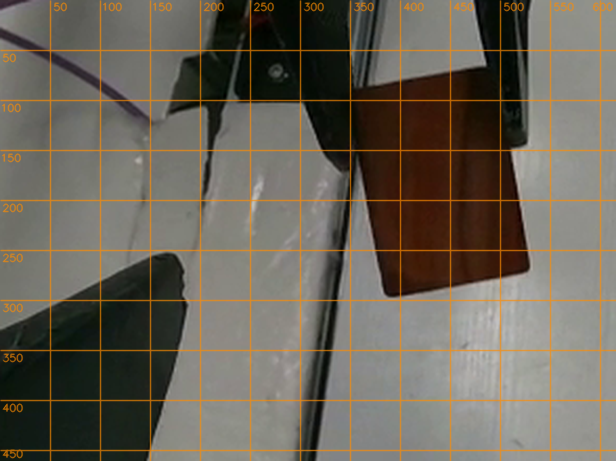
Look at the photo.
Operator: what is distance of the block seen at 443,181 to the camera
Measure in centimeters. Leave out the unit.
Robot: 15.9
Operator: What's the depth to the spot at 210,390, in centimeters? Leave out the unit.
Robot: 49.8
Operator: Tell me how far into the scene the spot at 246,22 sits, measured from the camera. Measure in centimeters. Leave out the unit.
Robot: 58.1
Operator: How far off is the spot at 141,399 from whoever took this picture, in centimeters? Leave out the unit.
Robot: 13.7
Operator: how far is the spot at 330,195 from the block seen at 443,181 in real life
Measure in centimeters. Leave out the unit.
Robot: 35.2
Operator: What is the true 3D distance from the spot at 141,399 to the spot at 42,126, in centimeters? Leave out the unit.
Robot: 53.3
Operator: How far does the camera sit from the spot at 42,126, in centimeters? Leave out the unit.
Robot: 63.4
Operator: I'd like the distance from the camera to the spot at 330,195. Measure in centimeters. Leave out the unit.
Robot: 51.0
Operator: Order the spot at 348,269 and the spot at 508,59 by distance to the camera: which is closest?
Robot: spot at 508,59
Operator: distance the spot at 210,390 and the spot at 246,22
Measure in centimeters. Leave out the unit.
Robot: 25.3
